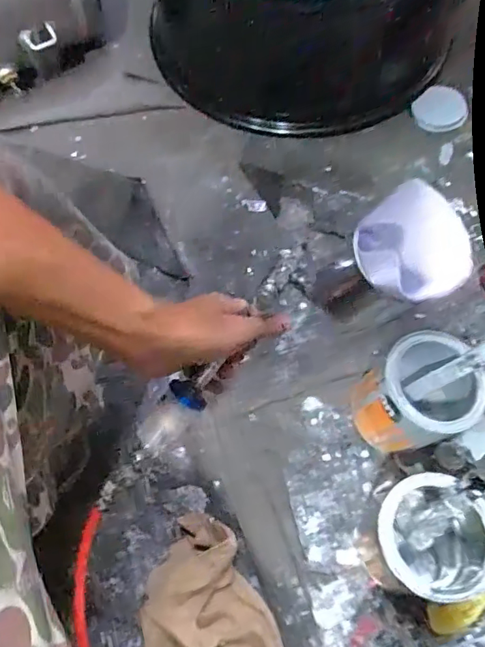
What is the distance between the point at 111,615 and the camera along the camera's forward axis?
1.887 feet

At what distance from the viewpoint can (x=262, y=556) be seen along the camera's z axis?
58.9 cm

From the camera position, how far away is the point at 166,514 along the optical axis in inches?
24.21

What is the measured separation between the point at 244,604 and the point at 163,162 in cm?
64.5

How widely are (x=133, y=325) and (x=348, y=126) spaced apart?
68.9 cm

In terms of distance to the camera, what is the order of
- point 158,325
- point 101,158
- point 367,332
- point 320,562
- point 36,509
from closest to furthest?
point 158,325
point 36,509
point 320,562
point 367,332
point 101,158

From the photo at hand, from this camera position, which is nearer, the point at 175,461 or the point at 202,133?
the point at 175,461

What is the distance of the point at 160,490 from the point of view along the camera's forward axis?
62.8 cm

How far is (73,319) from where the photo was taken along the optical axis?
0.332 meters

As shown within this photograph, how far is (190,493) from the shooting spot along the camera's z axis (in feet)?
2.048

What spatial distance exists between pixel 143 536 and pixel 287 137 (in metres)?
0.652

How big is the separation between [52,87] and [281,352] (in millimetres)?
643

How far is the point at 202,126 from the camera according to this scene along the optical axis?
0.852m

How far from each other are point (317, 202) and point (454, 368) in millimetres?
356

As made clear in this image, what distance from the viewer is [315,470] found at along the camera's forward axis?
24.56 inches

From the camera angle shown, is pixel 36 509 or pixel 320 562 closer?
pixel 36 509

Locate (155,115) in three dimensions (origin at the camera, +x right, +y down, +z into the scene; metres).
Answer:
(-0.149, -0.356, 0.872)

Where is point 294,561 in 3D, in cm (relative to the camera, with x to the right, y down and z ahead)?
(6.0, 27.3, 58.5)

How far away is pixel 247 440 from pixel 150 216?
38.2cm

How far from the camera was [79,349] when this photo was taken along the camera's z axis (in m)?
0.463

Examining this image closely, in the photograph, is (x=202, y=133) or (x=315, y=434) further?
(x=202, y=133)

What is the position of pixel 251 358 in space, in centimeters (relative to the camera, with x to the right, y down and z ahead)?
(1.3, 4.7, 69.3)

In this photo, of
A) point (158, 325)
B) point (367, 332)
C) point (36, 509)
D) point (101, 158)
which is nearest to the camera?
point (158, 325)
